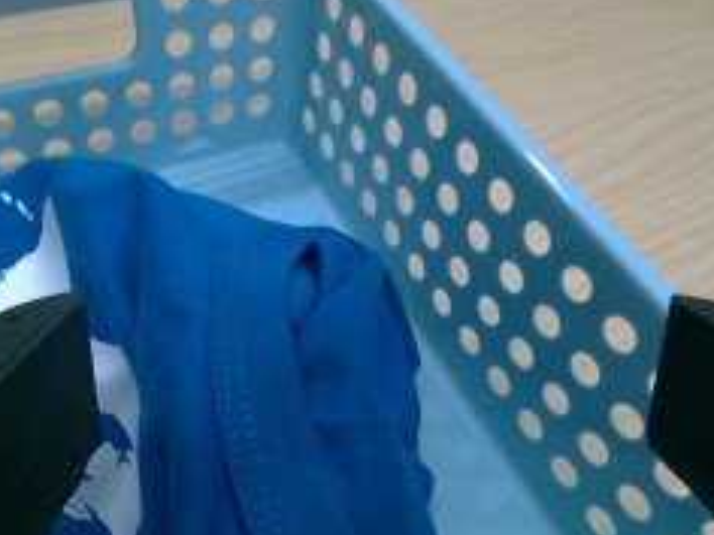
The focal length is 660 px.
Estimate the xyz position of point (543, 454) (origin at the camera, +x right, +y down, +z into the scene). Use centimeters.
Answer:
(5.2, 5.3, 18.5)

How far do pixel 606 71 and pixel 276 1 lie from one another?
200mm

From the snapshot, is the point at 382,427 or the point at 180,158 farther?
the point at 180,158

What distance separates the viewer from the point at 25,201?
0.613ft

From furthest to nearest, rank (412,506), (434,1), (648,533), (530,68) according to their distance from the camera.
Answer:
(434,1)
(530,68)
(648,533)
(412,506)

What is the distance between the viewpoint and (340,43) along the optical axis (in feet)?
0.720

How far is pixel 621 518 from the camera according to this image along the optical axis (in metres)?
0.165

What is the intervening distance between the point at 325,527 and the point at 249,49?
175 mm

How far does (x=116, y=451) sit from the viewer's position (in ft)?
0.533

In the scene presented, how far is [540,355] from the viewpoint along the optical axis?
0.176 meters

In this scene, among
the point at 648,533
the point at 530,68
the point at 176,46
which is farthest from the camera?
the point at 530,68

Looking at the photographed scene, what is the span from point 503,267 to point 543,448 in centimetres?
5.2

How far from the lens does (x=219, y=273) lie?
0.456ft

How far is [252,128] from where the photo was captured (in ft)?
0.846

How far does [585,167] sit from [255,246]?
189 millimetres

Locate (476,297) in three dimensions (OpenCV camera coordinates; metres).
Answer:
(0.034, 0.009, 0.193)

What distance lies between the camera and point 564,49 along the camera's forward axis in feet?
1.164

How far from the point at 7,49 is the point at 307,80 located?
143 mm

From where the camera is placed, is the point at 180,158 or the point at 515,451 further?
the point at 180,158

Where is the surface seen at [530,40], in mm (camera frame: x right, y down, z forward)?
(91, -119, 355)

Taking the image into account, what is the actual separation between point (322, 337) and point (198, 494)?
3.8cm

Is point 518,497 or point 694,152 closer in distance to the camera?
point 518,497

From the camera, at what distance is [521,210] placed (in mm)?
168
